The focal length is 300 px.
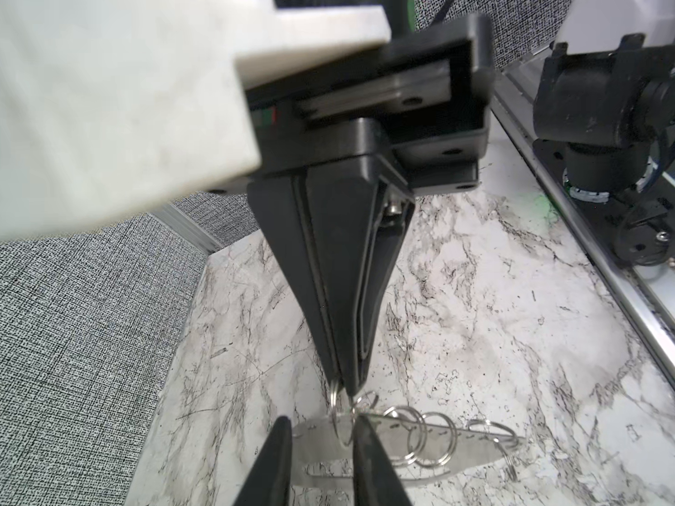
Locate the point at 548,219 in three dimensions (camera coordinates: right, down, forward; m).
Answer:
(0.242, -0.037, 0.370)

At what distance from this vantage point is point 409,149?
107 mm

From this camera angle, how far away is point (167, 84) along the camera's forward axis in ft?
0.111

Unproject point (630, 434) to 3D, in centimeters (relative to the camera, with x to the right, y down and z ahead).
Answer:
(22.0, 12.8, 24.1)

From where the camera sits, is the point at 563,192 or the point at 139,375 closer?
the point at 563,192

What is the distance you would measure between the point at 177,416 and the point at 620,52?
0.691 metres

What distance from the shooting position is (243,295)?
1.999ft

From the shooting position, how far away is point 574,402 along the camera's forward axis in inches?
10.51

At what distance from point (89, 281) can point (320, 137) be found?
69.4 cm

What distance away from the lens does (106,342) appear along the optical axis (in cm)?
56.1

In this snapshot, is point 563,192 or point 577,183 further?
point 563,192

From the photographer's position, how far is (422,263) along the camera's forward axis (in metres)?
0.424

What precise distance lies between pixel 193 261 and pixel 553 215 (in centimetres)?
77.0

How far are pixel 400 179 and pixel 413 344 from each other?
0.293 m

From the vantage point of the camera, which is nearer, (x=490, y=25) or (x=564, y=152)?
(x=490, y=25)

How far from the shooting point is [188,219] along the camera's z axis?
2.590ft

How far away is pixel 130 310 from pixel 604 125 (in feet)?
2.546

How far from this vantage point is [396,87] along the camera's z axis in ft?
0.282

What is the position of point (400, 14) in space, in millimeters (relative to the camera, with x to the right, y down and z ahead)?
(19, -70, 98)

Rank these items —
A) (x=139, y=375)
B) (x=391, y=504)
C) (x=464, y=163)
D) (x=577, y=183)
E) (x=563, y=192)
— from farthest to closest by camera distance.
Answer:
(x=139, y=375) > (x=563, y=192) > (x=577, y=183) > (x=464, y=163) > (x=391, y=504)

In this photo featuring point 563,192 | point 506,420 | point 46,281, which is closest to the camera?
point 506,420

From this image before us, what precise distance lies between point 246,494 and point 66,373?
0.643m

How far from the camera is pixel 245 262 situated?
0.675 m
